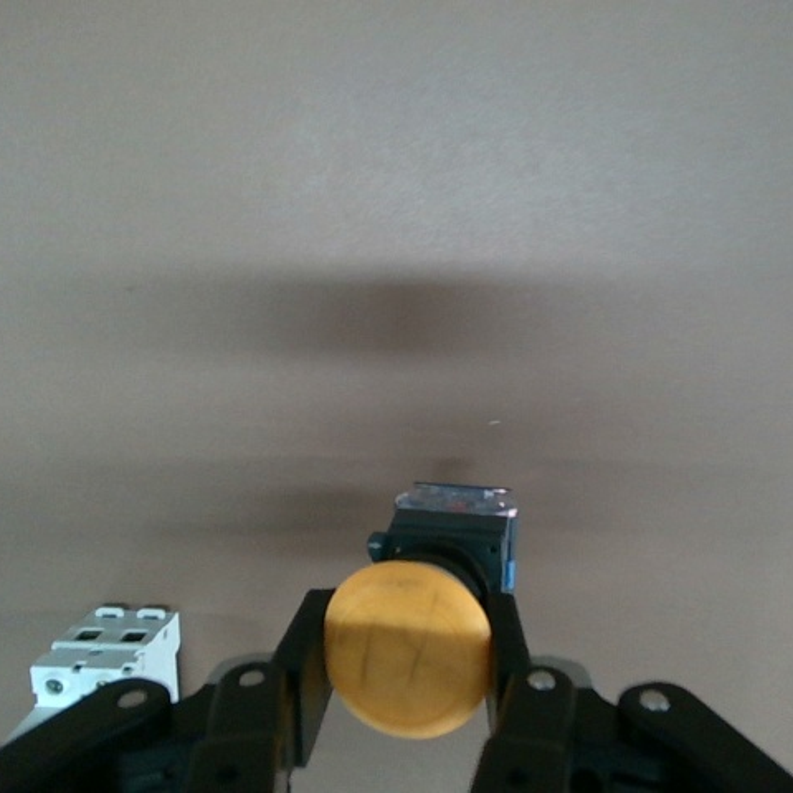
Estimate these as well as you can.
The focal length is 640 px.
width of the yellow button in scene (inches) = 1.4
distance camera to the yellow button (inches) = 5.2
